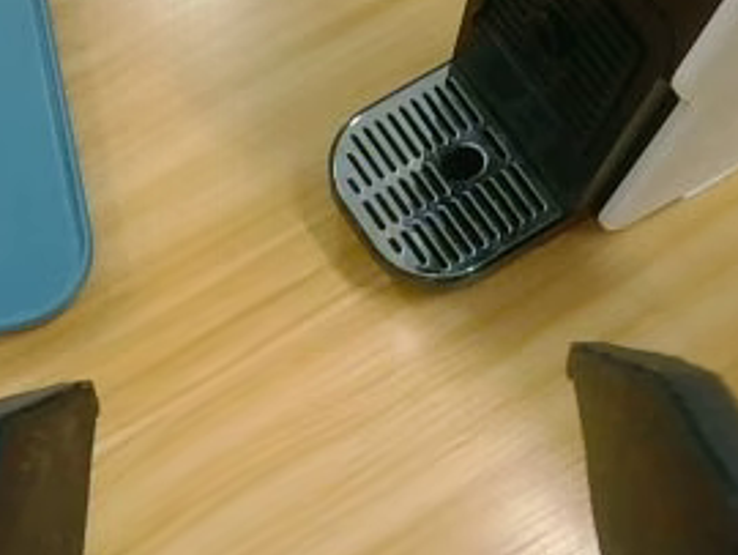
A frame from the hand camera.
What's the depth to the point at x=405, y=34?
15.6 inches
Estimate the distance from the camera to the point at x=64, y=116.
14.0 inches
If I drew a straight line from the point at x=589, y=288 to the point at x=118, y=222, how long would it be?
7.9 inches
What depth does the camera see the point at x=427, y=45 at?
15.6 inches
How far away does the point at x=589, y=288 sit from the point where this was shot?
14.0 inches
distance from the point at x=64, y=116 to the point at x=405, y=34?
6.1 inches
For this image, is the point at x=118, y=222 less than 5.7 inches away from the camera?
no
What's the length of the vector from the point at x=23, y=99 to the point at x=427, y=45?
7.0 inches
